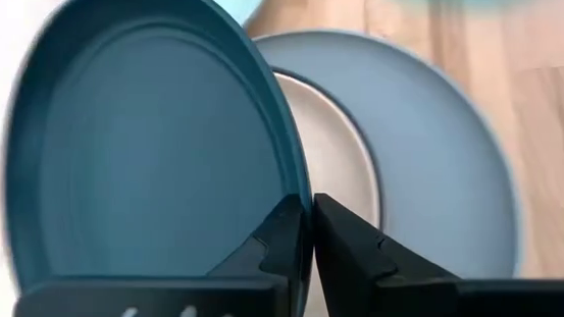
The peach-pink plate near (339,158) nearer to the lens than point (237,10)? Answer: yes
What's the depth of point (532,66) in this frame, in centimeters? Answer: roughly 22 centimeters
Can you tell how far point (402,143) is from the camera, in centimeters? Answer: roughly 22 centimeters
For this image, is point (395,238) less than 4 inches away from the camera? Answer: no
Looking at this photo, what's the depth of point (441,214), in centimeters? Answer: roughly 20 centimeters
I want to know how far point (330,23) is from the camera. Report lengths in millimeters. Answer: roughly 271 millimeters
